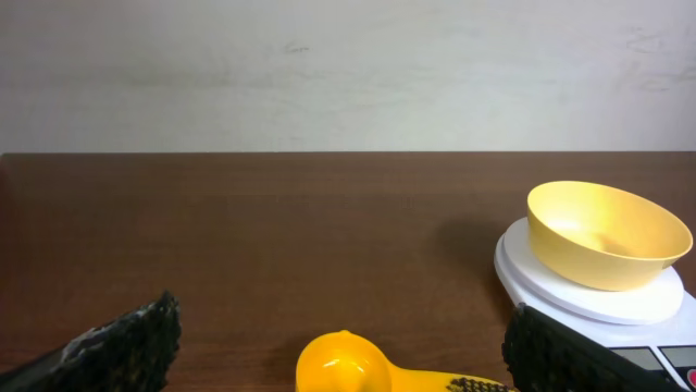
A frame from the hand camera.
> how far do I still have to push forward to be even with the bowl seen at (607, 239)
~21.7 cm.
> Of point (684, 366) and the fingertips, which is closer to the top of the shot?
The fingertips.
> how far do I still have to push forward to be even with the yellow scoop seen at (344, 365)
~9.9 cm.
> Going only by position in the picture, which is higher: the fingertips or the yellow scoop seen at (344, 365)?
The fingertips.
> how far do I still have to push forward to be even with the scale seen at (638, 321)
~13.1 cm.
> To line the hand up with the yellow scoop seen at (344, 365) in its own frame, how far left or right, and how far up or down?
Left 0.3 cm, down 14.2 cm.
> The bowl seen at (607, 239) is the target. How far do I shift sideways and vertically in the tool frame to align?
Right 25.2 cm, down 11.4 cm.
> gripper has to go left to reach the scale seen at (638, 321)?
No.
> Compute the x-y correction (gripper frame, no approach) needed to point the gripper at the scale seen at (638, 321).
Right 22.6 cm, down 13.4 cm.
